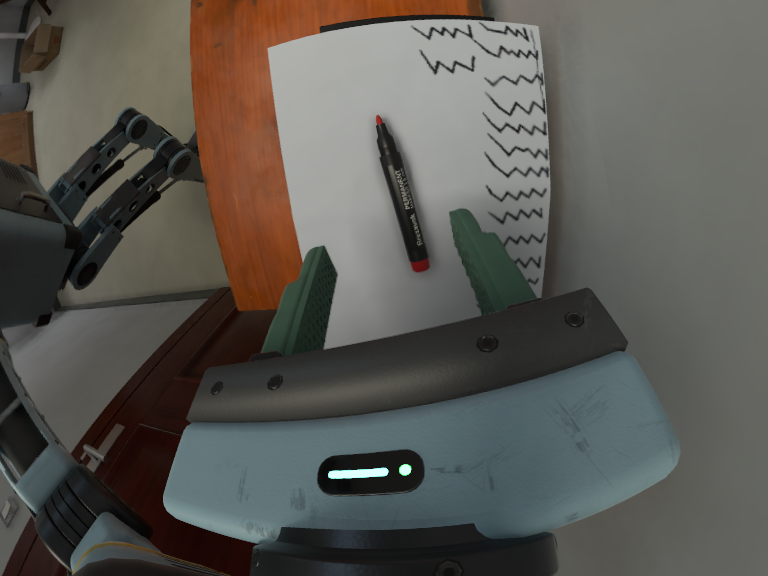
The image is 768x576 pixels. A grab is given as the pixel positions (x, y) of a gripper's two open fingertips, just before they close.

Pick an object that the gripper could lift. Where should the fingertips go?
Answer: [[376, 201], [426, 187]]

